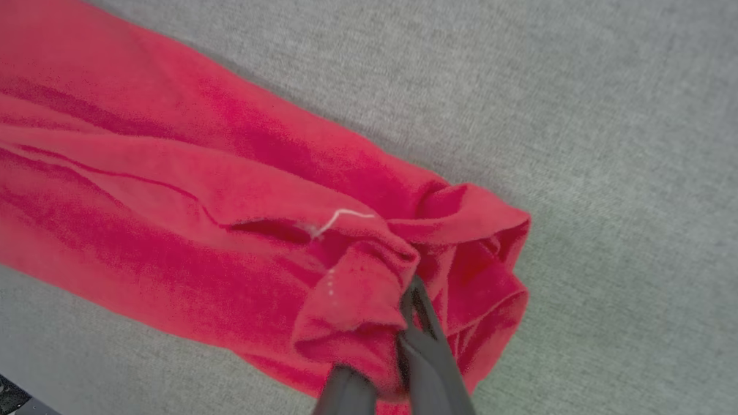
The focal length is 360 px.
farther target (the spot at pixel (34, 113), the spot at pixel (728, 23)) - The spot at pixel (34, 113).
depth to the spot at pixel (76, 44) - 17.1 cm.
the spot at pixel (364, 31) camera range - 15.5 cm.
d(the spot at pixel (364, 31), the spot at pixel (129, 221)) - 13.0 cm.
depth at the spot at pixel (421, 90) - 14.9 cm.
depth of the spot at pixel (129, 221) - 16.5 cm.
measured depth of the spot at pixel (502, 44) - 14.7 cm.
